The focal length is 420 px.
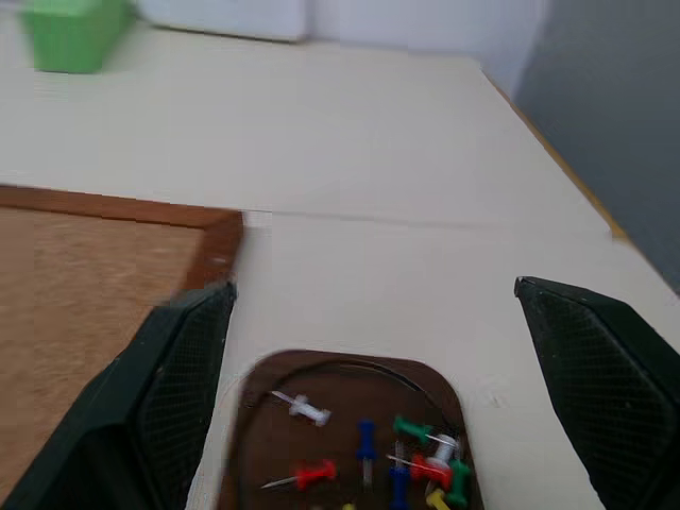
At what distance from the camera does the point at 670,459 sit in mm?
58

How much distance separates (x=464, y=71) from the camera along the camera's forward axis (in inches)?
21.47

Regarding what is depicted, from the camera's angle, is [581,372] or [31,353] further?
[31,353]

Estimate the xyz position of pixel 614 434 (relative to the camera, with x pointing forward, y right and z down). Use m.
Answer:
(0.067, 0.046, 0.029)

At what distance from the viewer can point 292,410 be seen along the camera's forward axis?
163mm

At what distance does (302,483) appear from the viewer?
145mm

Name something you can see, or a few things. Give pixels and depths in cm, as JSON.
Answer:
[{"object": "tray", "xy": [340, 441], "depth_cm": 15.8}, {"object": "pushpins", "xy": [398, 456], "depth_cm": 15.5}]

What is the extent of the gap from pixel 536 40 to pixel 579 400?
66.3cm

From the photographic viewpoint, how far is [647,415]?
61 mm

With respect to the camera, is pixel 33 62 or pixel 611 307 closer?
pixel 611 307

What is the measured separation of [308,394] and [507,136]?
0.346 meters

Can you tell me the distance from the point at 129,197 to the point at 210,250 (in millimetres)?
86

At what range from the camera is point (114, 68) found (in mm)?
419

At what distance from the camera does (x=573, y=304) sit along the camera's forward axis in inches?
3.10

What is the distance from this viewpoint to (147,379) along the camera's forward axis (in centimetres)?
6.1

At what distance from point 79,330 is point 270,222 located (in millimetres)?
123

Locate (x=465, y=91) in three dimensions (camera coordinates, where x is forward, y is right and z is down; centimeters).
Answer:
(48.9, 15.6, -19.2)

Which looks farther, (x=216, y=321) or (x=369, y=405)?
(x=369, y=405)
